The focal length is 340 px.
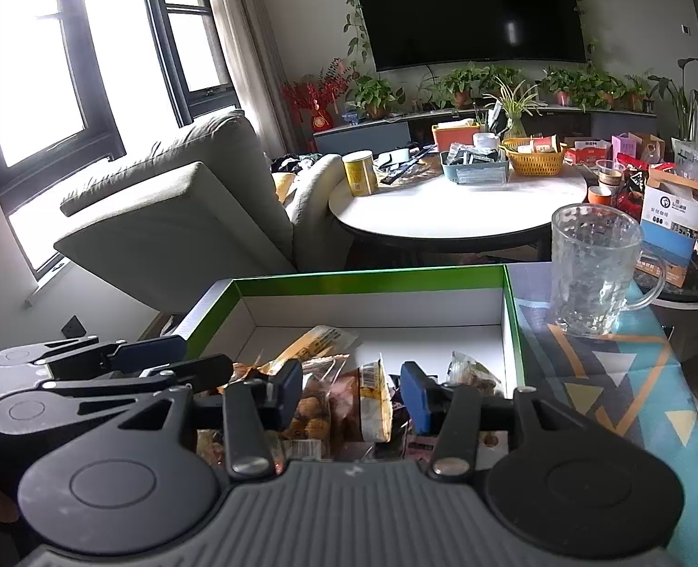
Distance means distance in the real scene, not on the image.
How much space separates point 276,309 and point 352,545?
0.336 m

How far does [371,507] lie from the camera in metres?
0.045

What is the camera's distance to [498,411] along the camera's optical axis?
83 mm

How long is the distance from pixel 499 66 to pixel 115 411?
265.9 cm

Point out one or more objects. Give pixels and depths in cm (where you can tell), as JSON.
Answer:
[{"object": "clear glass mug", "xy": [594, 269]}, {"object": "green-rimmed white box", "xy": [371, 274], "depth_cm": 30.6}, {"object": "patterned cloth", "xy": [624, 370], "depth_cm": 21.4}]

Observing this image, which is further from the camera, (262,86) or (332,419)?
(262,86)

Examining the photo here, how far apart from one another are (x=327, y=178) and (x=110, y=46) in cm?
144.1

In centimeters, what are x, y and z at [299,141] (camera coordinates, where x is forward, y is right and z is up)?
(242.8, -37.8, 107.7)

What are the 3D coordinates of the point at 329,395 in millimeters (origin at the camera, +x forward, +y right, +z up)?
(207, -12, -70)

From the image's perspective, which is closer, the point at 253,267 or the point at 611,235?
the point at 611,235

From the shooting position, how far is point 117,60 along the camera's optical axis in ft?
3.759

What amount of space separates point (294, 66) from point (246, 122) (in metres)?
2.095

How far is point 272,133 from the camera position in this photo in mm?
2164

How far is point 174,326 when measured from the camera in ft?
3.448

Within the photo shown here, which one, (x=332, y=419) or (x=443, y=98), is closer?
(x=332, y=419)

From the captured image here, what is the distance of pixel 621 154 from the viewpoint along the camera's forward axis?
705 millimetres

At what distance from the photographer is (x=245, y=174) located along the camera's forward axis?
2.072 feet

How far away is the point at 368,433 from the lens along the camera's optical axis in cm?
18.7
